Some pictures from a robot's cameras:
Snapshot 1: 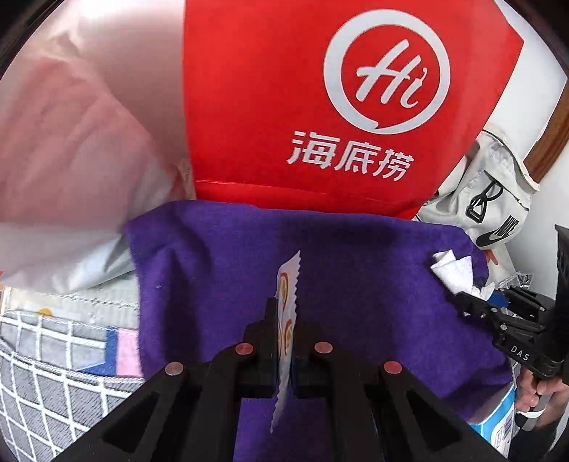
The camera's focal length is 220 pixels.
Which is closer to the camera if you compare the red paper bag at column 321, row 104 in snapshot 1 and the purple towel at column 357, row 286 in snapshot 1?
The red paper bag.
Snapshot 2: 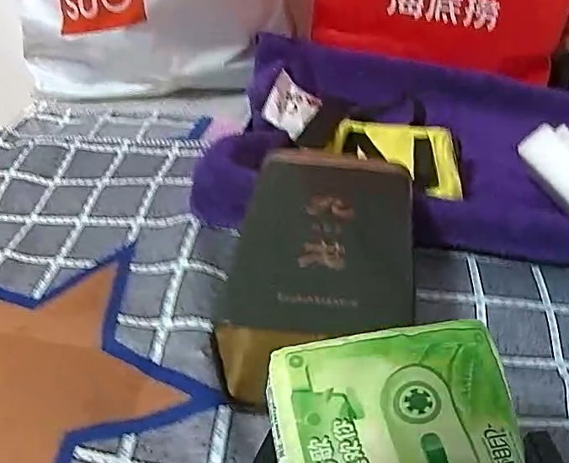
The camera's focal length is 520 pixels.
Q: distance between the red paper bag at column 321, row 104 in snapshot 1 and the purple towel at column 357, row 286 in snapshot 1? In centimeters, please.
14.7 centimetres.
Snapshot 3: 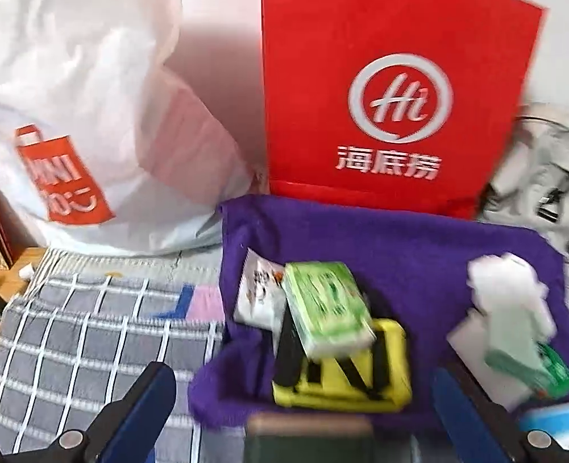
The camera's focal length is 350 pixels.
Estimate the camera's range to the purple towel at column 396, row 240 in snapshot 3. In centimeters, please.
34.8 centimetres.
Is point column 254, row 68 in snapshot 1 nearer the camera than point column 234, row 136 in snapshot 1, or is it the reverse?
Point column 254, row 68 in snapshot 1.
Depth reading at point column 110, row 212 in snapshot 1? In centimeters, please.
10.5 centimetres.
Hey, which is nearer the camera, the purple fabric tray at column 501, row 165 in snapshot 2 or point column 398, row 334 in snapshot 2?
Point column 398, row 334 in snapshot 2.
